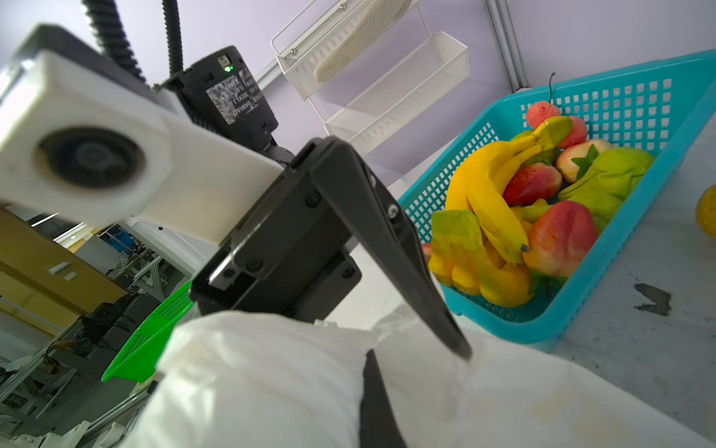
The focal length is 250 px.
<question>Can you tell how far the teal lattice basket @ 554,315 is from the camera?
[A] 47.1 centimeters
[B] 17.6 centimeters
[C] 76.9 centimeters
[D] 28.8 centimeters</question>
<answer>B</answer>
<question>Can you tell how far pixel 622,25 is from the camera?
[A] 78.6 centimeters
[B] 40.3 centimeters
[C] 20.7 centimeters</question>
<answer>B</answer>
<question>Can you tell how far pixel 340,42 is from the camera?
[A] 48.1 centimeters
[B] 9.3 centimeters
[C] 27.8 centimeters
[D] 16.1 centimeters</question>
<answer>A</answer>
